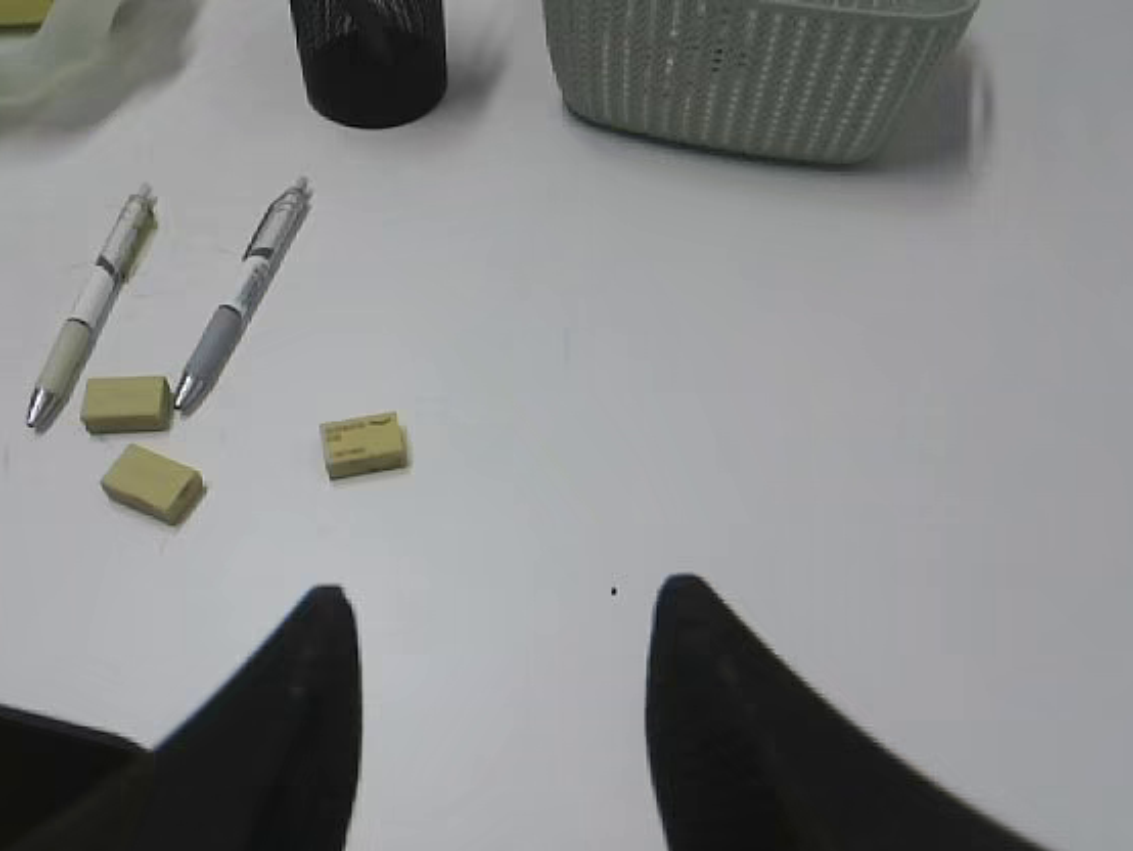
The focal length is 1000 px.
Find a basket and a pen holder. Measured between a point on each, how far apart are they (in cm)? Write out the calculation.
Basket: at (796, 80), depth ≈ 46.0 cm
Pen holder: at (371, 52), depth ≈ 48.7 cm
Offset in the image plane ≈ 19.9 cm
Depth offset = 48.7 − 46.0 = 2.7 cm
Total distance = √(offset in the image plane² + depth offset²) = √(19.9² + 2.7²) = 20.1 cm
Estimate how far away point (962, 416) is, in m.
0.415
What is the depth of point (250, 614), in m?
0.363
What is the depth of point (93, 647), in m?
0.355
